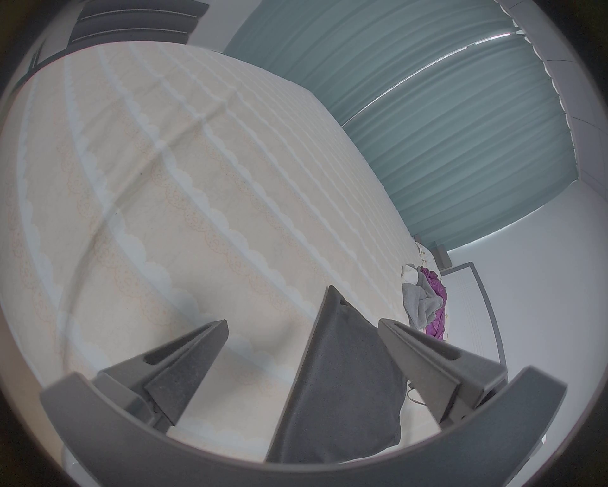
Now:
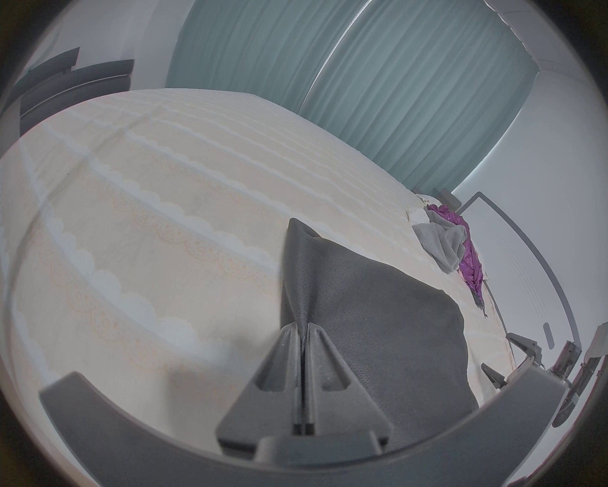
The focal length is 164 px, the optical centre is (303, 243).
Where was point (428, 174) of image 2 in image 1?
[434, 228]
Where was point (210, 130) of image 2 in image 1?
[280, 151]
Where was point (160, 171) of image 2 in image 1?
[244, 206]
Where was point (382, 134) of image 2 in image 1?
[409, 177]
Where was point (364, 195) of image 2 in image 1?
[377, 250]
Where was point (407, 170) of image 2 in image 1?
[417, 218]
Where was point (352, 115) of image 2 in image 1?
[390, 149]
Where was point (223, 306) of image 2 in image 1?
[290, 344]
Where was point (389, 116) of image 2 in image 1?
[423, 164]
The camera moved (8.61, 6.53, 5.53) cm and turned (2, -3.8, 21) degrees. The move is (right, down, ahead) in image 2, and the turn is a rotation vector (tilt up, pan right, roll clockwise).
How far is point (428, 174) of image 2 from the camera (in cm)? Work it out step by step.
Match in image 1: (434, 228)
Lens distortion: too large to triangulate
Depth ≈ 129.6 cm
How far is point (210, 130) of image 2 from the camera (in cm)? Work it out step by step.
Match in image 1: (280, 151)
Lens distortion: too large to triangulate
Depth ≈ 23.5 cm
